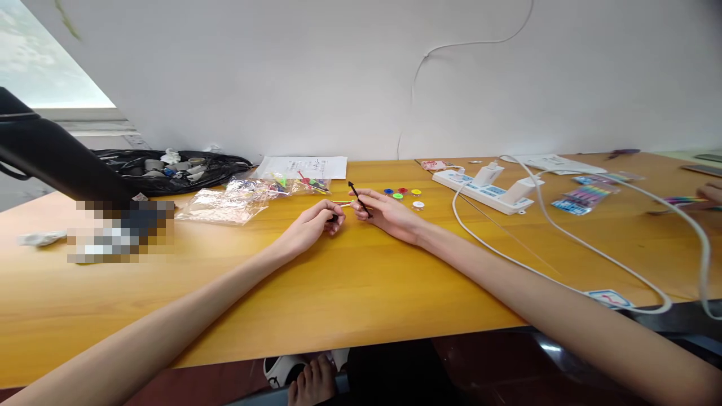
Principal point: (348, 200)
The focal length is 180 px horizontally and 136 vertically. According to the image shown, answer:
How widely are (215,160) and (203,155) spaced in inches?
2.96

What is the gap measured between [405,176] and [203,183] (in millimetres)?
551

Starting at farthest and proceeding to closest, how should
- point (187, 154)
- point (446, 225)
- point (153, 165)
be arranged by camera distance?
point (187, 154) > point (153, 165) > point (446, 225)

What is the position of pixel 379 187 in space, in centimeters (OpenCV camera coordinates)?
(8.3, -4.7, 47.1)

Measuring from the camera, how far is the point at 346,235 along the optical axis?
12.48 inches

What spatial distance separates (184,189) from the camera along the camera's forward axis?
0.44m

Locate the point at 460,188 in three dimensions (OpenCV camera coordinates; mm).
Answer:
(271, -39, 431)

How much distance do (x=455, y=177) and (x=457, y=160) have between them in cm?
23.9

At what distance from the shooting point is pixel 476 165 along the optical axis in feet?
2.08

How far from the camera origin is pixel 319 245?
0.30m

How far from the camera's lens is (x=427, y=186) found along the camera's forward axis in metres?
0.49

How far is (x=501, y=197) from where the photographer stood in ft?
1.26

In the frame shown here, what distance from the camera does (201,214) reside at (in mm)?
369

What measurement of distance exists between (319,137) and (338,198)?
1.261 ft

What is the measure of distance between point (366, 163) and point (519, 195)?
425 mm

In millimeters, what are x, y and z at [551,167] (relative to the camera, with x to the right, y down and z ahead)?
(652, -142, 573)

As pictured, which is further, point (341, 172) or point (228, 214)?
point (341, 172)

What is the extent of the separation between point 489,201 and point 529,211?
0.08m

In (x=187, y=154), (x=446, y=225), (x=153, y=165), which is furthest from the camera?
(x=187, y=154)

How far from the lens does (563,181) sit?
0.53 metres

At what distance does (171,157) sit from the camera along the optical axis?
0.53m

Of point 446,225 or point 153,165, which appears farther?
point 153,165

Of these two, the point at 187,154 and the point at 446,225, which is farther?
the point at 187,154
